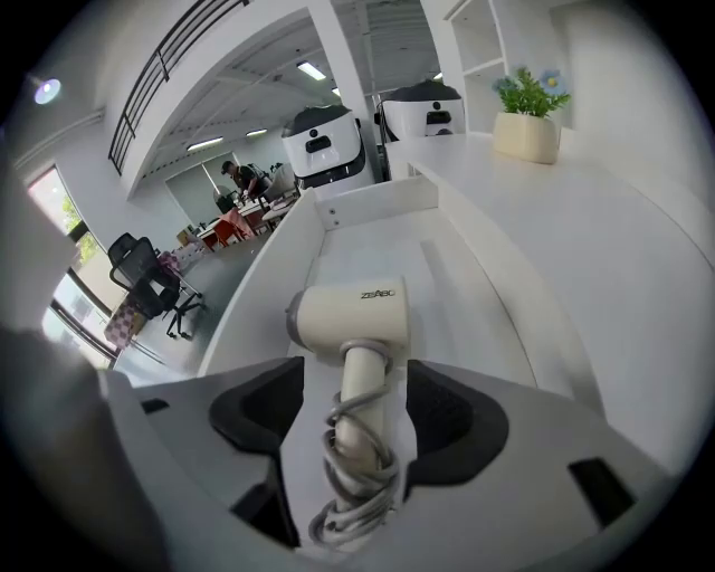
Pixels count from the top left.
Estimate the distance from the camera to the point at x=425, y=129. Report lengths in inches. Answer in a sentence.
Answer: It's about 30.9 inches away.
How far is the hair dryer near x=346, y=325 from where the picture was taken in inches? Answer in a sentence.
Answer: It's 5.4 inches away.
Could you figure out which of the point at x=374, y=360 and the point at x=323, y=165 is farther away? Answer in a sentence.
Answer: I think the point at x=323, y=165.
Depth check: which is nearer the camera, the point at x=342, y=130 or the point at x=342, y=242? Tell me briefly.
Answer: The point at x=342, y=242.
Report the depth difference of the point at x=295, y=221 with respect to the point at x=225, y=358. Report lengths in inches. Answer in a sentence.
Answer: I'd say 6.3 inches.
How far is the point at x=323, y=165 from the hair dryer near x=346, y=325 in inches? Tell me briefly.
Answer: Best guess: 47.4 inches.
Estimate the true distance between the point at x=295, y=221 and the point at x=425, y=129. Report lengths in inches. Tell me briefly.
Answer: Approximately 43.3 inches.
